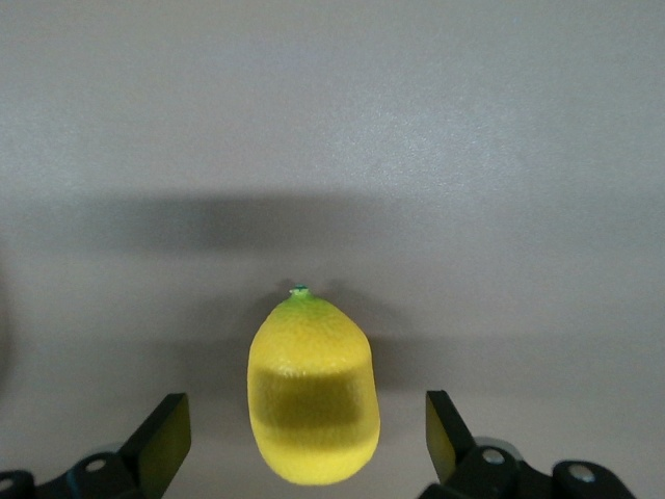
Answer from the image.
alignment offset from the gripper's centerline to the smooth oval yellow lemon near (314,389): right: 0.2 cm, then up: 0.4 cm
